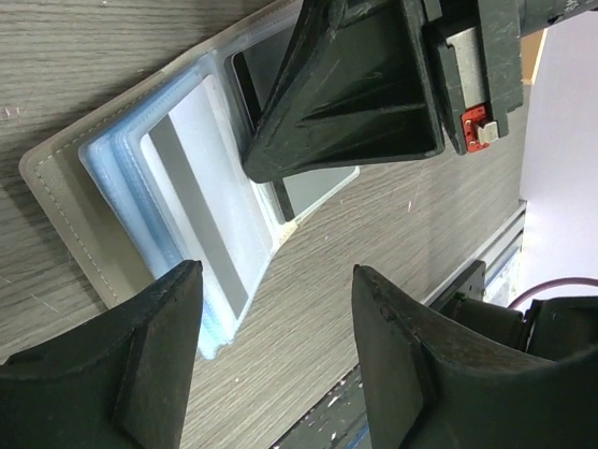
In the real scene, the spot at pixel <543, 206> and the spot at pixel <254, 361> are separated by 569 millimetres, point to point.
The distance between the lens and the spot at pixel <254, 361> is 236 millimetres.
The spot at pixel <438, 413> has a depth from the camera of 67 millimetres.
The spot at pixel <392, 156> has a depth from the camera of 179 millimetres.
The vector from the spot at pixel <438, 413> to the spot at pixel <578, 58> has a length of 642 millimetres.
